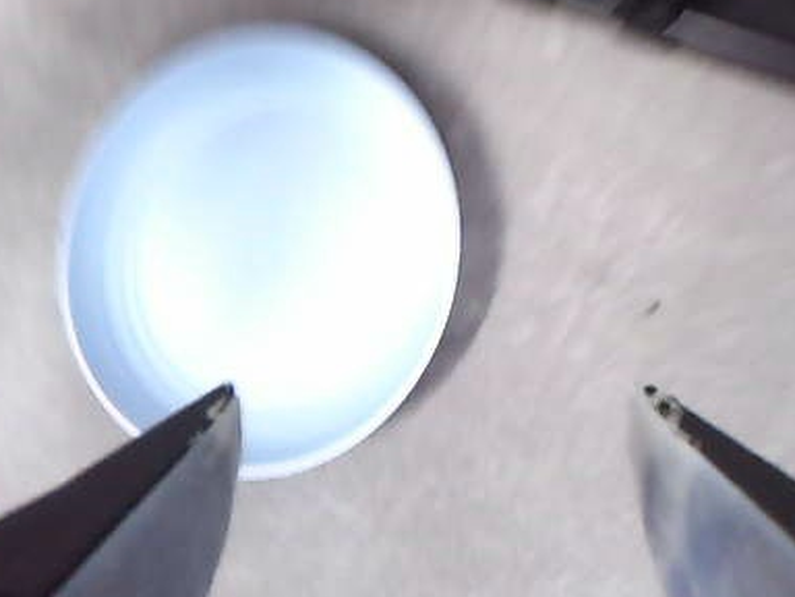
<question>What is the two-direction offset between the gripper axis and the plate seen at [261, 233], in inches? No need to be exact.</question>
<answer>4 left, then 4 down</answer>
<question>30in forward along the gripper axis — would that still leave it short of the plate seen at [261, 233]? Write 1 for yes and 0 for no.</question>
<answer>0</answer>
